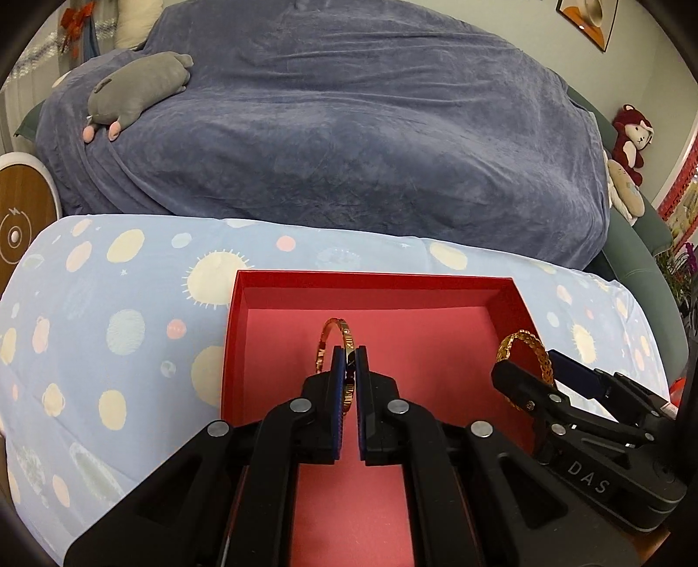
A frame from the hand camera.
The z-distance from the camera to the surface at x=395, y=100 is 74.1 centimeters.
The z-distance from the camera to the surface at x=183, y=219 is 26.2 centimeters.
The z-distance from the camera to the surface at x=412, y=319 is 23.3 centimeters.
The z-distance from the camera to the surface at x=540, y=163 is 75.9 centimeters.
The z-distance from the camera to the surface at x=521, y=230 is 73.9 centimeters.
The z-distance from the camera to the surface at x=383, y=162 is 60.9 centimeters.
